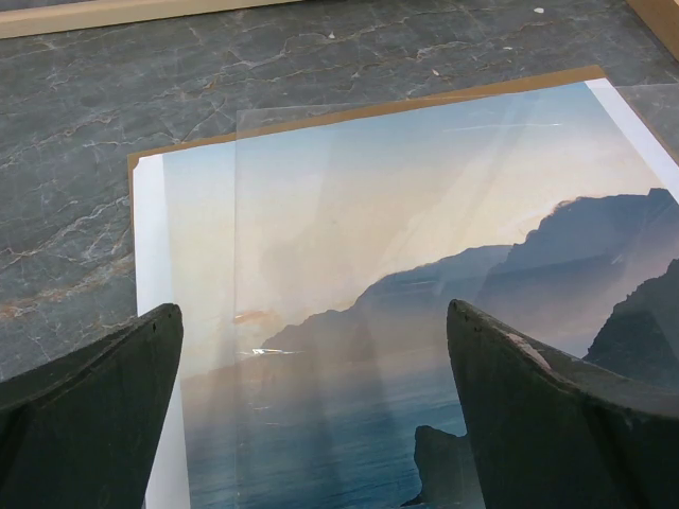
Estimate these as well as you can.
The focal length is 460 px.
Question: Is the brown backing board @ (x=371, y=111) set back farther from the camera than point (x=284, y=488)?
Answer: Yes

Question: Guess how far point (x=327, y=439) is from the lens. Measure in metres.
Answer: 0.186 metres

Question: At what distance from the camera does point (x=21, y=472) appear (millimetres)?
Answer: 65 millimetres

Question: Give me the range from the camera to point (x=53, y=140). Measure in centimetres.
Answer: 26.8 centimetres

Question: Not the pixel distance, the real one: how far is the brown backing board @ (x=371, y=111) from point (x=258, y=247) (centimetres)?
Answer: 11.6 centimetres

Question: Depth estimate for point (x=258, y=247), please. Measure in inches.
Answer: 9.1 inches

